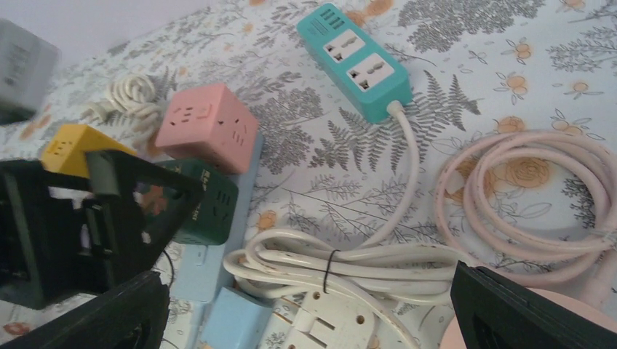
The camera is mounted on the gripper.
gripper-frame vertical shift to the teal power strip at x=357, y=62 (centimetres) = 4.4 up
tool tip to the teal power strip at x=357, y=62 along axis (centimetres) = 24.2
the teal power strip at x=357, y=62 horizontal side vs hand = right
